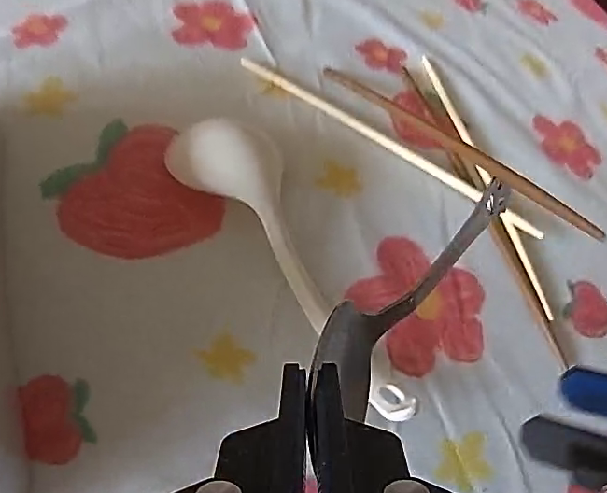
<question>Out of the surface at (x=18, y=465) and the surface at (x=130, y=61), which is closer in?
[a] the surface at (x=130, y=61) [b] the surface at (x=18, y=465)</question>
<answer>[b]</answer>
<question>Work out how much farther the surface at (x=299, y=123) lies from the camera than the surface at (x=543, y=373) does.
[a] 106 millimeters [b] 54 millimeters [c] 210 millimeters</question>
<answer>[b]</answer>
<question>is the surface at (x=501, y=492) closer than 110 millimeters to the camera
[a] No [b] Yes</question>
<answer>[a]</answer>
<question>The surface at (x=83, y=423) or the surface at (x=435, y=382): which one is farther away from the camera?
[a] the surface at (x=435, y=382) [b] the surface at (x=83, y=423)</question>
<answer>[a]</answer>
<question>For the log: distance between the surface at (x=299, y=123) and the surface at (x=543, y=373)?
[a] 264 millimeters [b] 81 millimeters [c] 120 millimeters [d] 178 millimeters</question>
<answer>[d]</answer>
